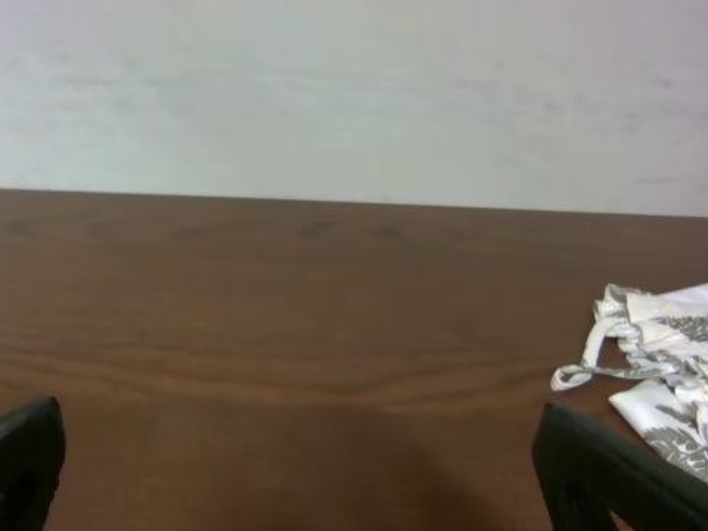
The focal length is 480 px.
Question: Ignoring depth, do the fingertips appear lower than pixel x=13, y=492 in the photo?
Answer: no

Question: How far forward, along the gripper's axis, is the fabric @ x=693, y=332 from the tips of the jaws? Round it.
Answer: 9 inches

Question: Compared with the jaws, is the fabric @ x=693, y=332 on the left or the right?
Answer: right

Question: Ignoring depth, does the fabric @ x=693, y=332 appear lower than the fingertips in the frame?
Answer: no

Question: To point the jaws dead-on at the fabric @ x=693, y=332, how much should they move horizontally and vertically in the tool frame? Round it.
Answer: right by 12 inches and down by 5 inches

